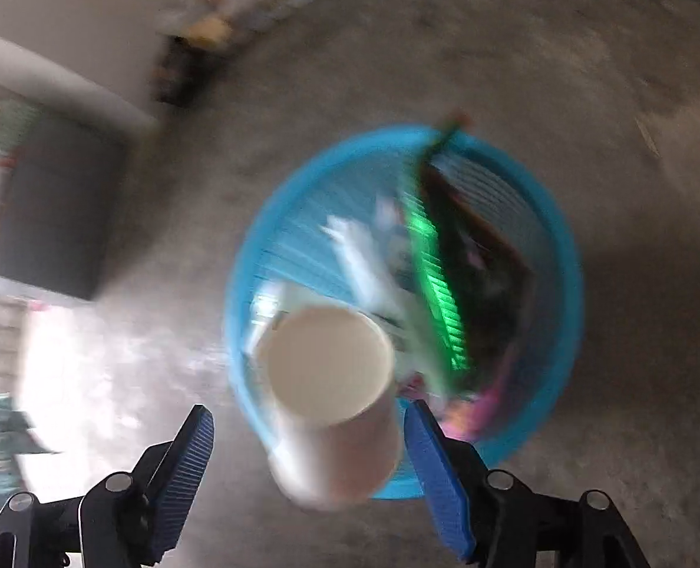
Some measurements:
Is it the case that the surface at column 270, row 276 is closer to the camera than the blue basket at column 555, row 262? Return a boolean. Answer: false
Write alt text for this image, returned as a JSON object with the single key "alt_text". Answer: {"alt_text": "Blurry overhead view of a white cup falling or hovering over a blue mesh basket of wrappers, with two blue-padded gripper fingers at the bottom edge."}
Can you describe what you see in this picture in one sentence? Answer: A blurry view looking down past two gripper fingers shows a white cup above a round blue mesh basket that has some shiny green packaging and other rubbish-like items in it, on a grey floor.
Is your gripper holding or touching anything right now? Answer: No, nothing appears to be held.
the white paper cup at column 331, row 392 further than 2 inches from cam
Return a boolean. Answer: true
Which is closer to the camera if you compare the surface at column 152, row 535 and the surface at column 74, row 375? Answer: the surface at column 152, row 535
